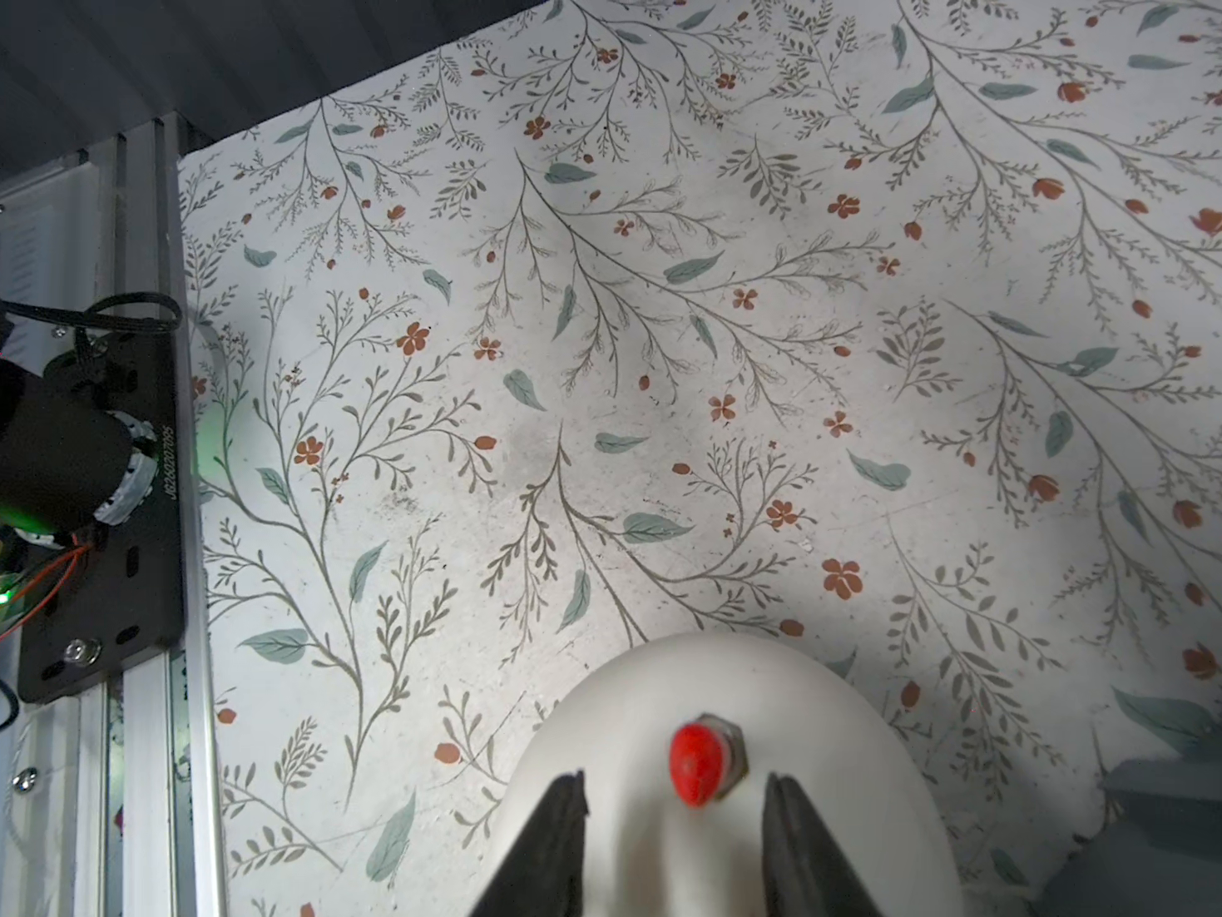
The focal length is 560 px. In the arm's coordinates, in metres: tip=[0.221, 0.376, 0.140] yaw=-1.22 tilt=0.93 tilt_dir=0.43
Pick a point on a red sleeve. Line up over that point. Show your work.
Red sleeve: pixel (695, 765)
Going straight down, the gripper lands at: (688, 807)
Error right in the picture ≈ 0.002 m
Error up in the picture ≈ 0.007 m
Picture right, in the arm's axes = (cos(yaw), sin(yaw)) = (cos(-1.22), sin(-1.22)) = (0.344, -0.939)
Picture up, in the arm's axes = (-sin(yaw), cos(yaw)) = (0.939, 0.344)
Move = error right × picture right + error up × picture up = 0.002 × (0.344, -0.939) + 0.007 × (0.939, 0.344) = (0.007, 0.001) m
Target = tip + move = (0.221, 0.376) + (0.007, 0.001) = (0.228, 0.377) m
Distance to move = √(0.007² + 0.001²) = 0.007 m
Already lined up (within 0.02 m)? 0.007 < 0.02, so yes
